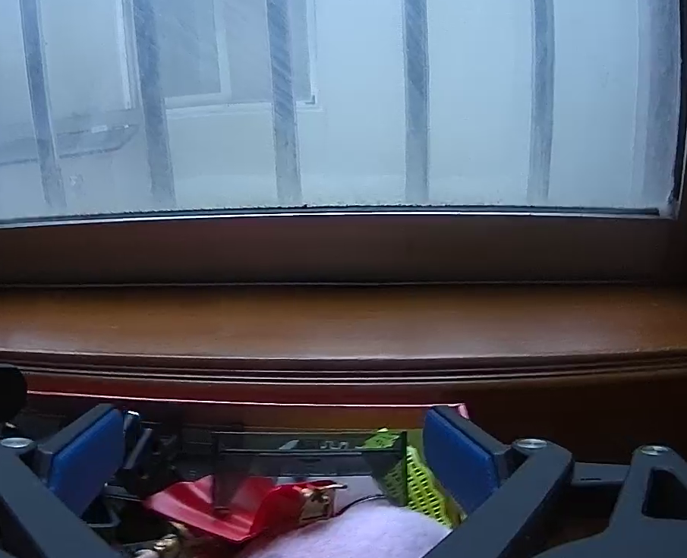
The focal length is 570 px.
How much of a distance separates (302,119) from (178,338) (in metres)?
0.249

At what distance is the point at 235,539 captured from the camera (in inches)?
5.94

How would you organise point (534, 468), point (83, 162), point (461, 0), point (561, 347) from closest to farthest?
1. point (534, 468)
2. point (561, 347)
3. point (461, 0)
4. point (83, 162)

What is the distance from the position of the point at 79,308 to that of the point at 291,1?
11.94 inches

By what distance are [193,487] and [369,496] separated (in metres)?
0.056

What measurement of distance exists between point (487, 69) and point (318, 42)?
0.149 meters

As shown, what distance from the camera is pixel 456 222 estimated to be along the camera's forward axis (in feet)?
1.188

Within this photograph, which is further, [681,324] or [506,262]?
[506,262]

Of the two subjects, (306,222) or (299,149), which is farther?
(299,149)

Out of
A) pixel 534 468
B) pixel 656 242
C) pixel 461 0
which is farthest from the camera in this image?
pixel 461 0

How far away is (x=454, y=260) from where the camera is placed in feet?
1.212

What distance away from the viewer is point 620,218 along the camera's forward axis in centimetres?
35.6

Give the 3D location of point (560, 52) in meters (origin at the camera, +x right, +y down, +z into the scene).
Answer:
(0.198, -0.200, 0.452)

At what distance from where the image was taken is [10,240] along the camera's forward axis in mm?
365

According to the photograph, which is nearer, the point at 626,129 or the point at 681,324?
the point at 681,324

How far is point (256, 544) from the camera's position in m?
0.153

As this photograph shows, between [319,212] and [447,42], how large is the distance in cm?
21.4

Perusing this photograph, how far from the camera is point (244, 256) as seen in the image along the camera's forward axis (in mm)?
371

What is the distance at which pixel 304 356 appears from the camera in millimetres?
292

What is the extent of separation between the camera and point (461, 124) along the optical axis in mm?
481

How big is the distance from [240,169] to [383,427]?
12.34 inches

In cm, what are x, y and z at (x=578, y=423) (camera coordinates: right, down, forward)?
(13.1, 7.8, 28.7)

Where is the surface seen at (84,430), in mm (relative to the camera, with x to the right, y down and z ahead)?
(-54, 32, 107)
